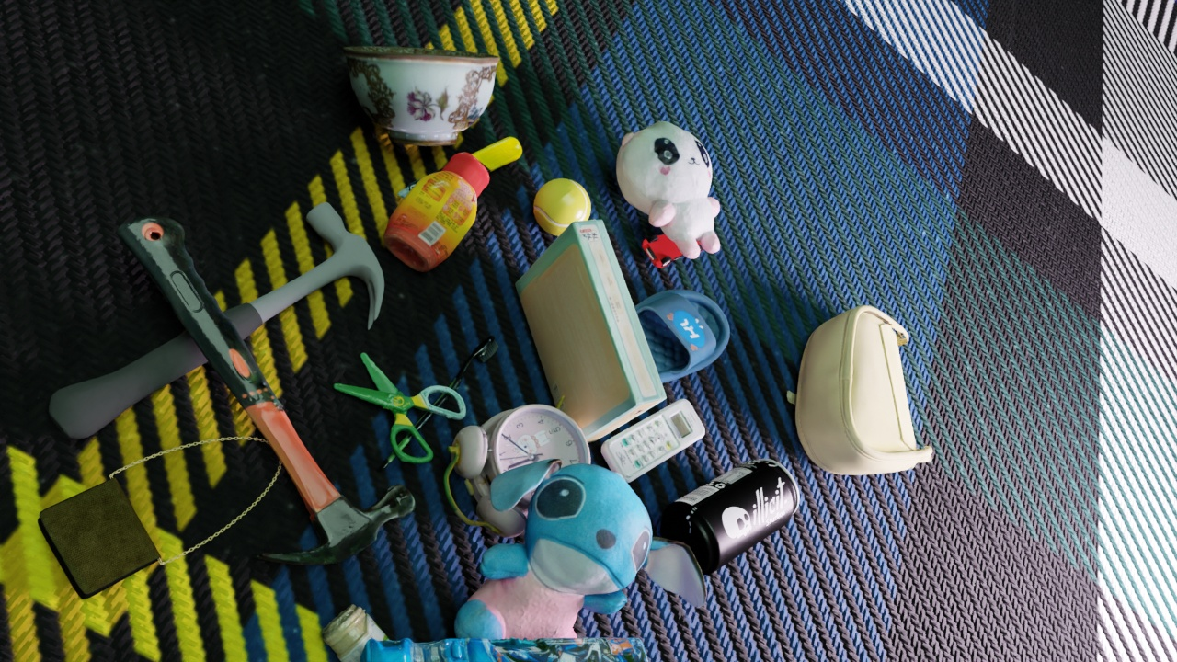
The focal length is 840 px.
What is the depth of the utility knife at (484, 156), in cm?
94.1
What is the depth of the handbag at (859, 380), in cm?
107.8
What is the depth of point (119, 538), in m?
0.664
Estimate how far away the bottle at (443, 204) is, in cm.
88.0
